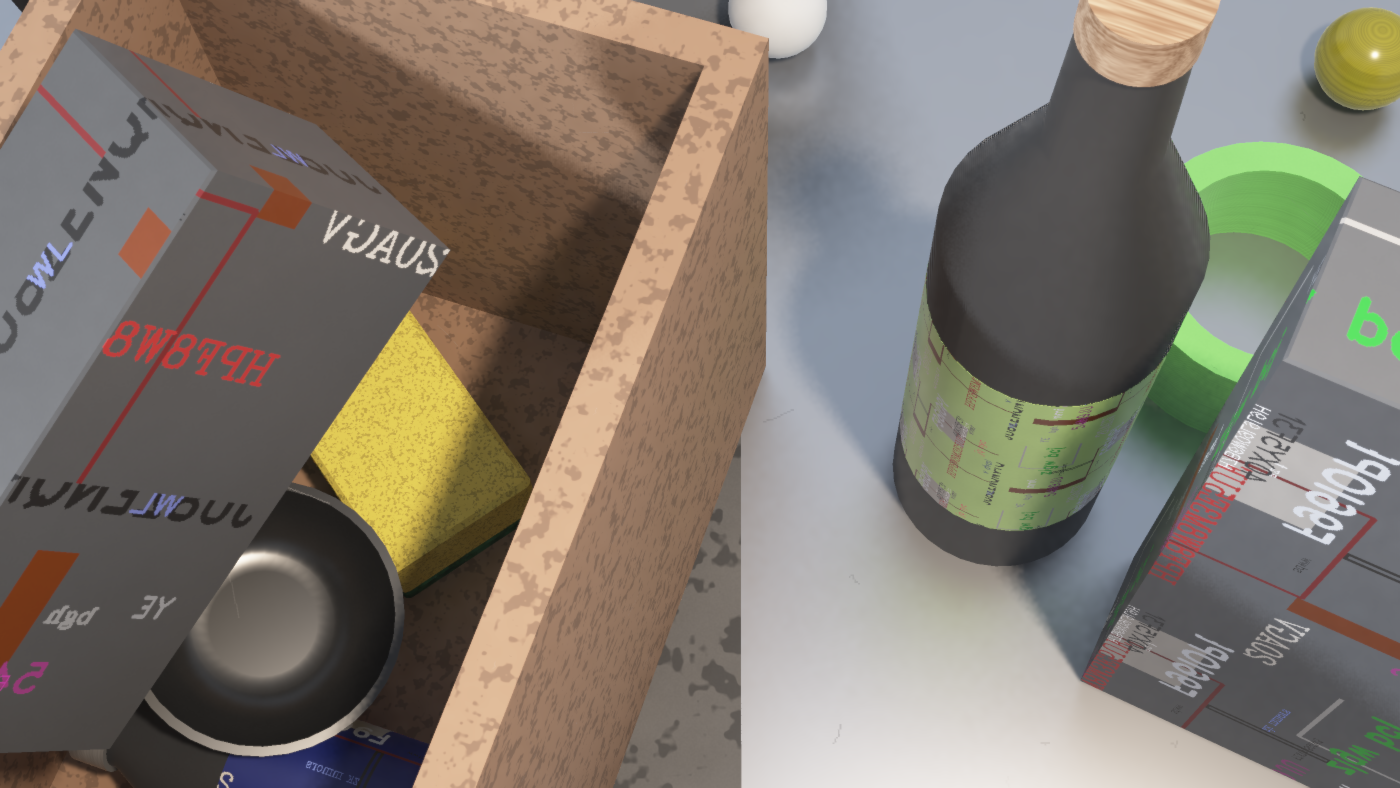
From the camera's point of view, is the bowl at (289,635) or the bottle at (1055,292) farther away? Tell me briefly.
The bowl is the farther one.

Which object lies further away from the lens, the box at (164,362) or the ball at (1360,59)? Tell me briefly.
The ball is further away.

What's the 3D distance the box at (164,362) to the bowl at (289,635)? Use mm. Tell me briefly.
~216 mm

Report the depth value at the spot at (1266,704). Use mm. Tell me briefly.
592 mm.

How long would a straight line from the bottle at (1055,292) to the ball at (1360,59) be? Use mm. Tell me briefly.
They're about 293 mm apart.

